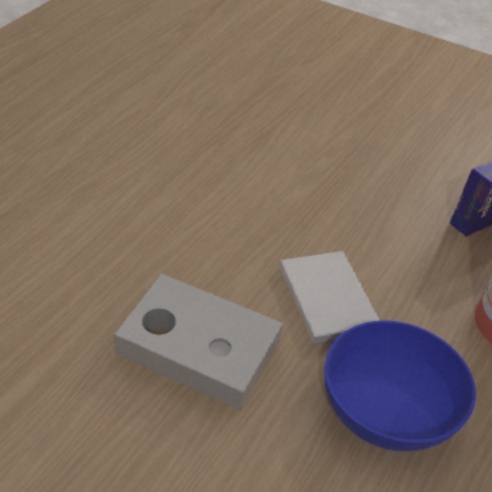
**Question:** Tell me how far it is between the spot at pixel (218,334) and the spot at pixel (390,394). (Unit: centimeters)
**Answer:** 10.6

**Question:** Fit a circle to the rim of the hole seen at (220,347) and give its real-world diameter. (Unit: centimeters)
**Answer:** 1.4

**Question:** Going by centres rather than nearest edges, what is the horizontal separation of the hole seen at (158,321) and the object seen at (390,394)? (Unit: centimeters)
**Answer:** 14.3

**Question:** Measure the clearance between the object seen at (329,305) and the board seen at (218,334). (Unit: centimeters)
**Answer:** 2.0

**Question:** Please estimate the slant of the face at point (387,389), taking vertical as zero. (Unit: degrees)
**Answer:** 90

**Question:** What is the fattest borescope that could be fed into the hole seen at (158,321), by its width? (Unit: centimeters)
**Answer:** 2.1

